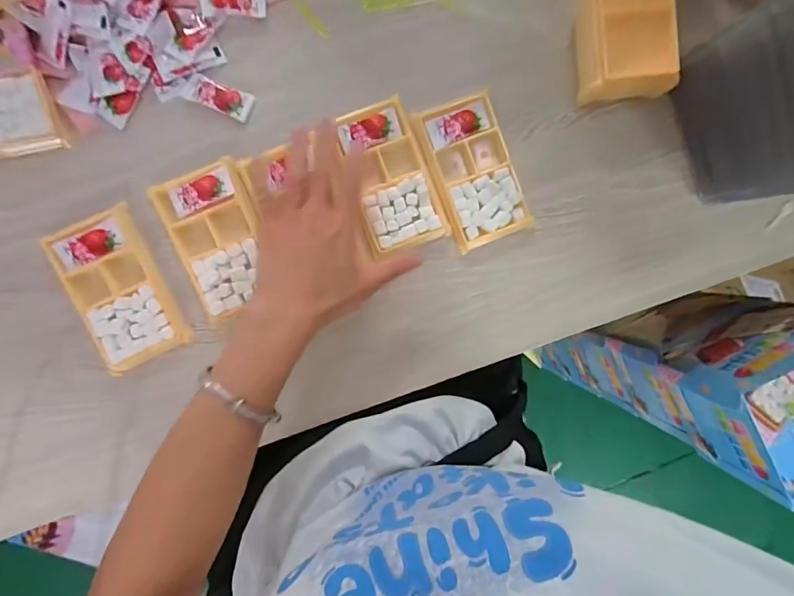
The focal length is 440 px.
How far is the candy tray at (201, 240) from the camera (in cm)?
39.4
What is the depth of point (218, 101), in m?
0.389
